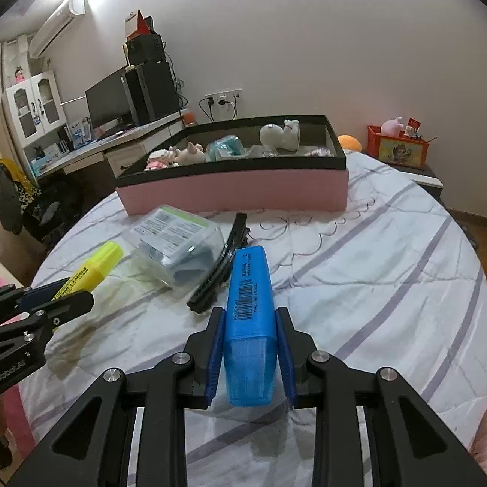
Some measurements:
> Would getting the black hair clip at column 216, row 270 to the blue highlighter at column 248, row 318 involve moving it closer to the camera or farther from the camera?
closer
> To place the monitor at column 108, row 98 at the blue highlighter at column 248, row 318, would a person move it down or up in the picture?
down
> On screen, must the black hair clip at column 216, row 270 move down or up to reach the monitor at column 108, row 98?
up
